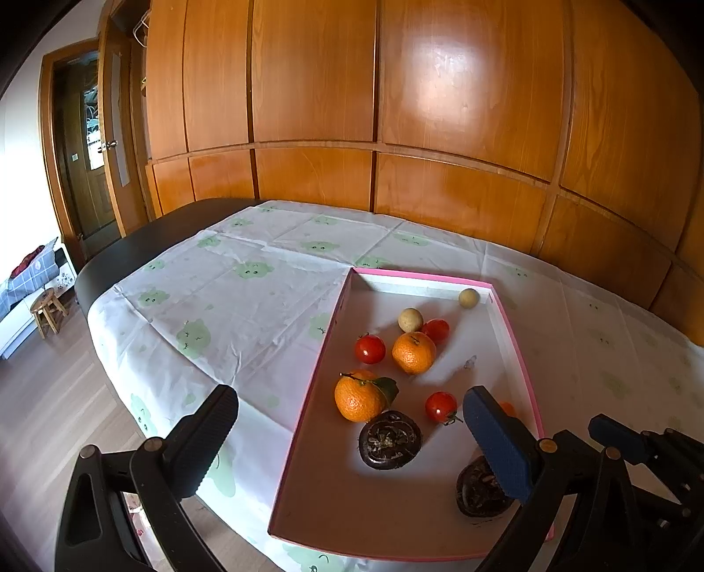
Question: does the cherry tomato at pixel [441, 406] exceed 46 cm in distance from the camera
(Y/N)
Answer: N

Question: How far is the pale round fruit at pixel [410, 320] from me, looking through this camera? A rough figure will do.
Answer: 27 cm

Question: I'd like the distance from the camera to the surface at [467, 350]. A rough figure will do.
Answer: 26 cm

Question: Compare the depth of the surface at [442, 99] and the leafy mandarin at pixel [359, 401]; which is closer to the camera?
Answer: the leafy mandarin at pixel [359, 401]

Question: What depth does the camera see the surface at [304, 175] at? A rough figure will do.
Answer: 63 cm

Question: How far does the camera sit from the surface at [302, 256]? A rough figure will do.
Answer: 42 cm

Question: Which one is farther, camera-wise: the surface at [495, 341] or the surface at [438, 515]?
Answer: the surface at [495, 341]

